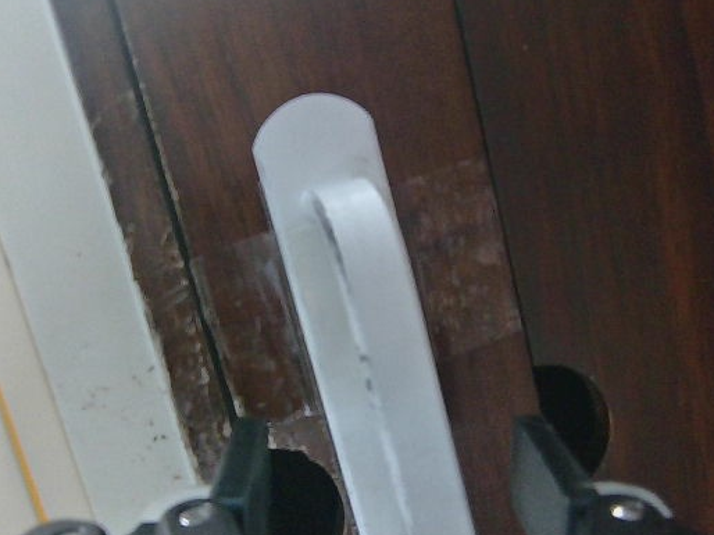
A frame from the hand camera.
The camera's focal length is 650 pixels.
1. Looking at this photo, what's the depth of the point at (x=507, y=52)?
16.5 cm.
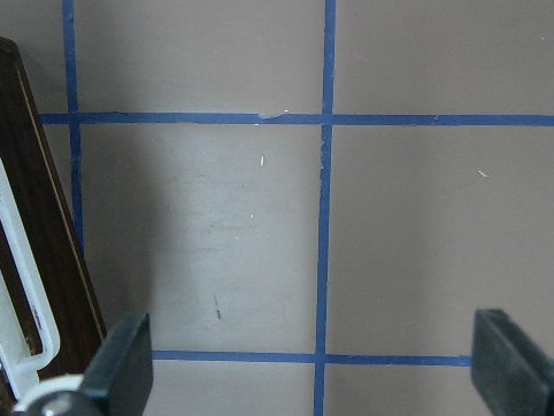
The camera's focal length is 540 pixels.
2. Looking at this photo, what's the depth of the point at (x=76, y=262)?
50.2 cm.
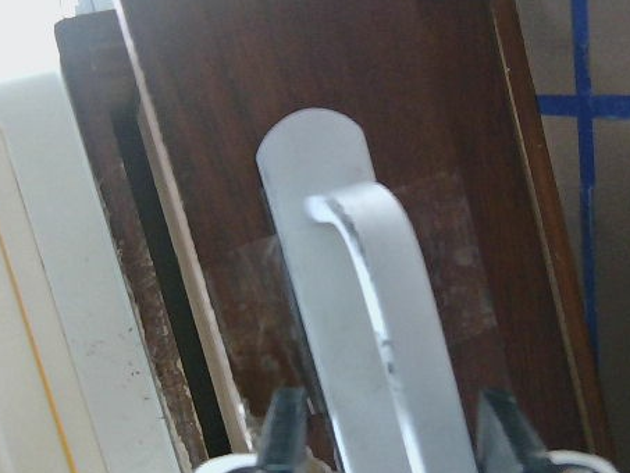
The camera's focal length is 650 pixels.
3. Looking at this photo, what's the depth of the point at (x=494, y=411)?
13.3 cm.
